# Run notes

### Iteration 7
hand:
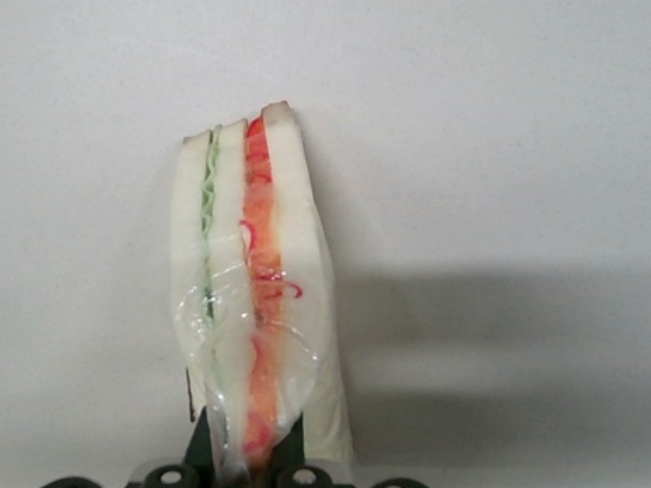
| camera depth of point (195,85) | 217 millimeters. |

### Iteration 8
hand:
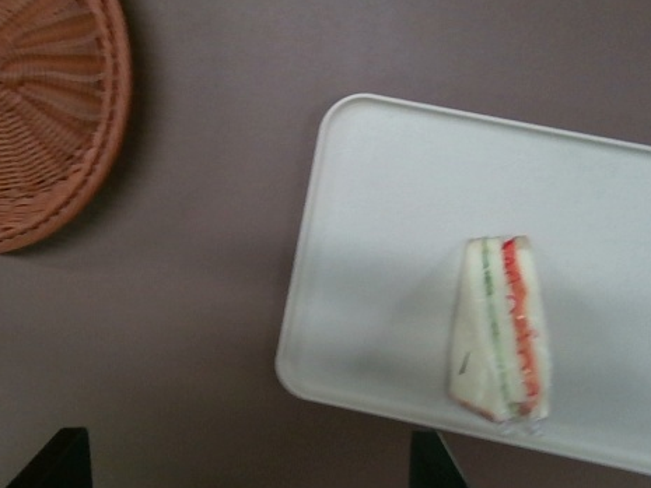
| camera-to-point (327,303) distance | 471 millimeters. |
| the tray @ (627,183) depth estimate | 435 millimeters. |
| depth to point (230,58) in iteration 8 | 436 millimeters. |
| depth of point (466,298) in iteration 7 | 229 millimeters. |
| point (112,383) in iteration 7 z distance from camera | 235 millimeters. |
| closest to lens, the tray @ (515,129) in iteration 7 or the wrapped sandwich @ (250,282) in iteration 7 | The wrapped sandwich. |
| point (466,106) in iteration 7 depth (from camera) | 218 millimeters. |
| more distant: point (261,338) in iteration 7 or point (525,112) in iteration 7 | Point (525,112) in iteration 7. |
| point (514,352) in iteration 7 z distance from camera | 232 millimeters. |
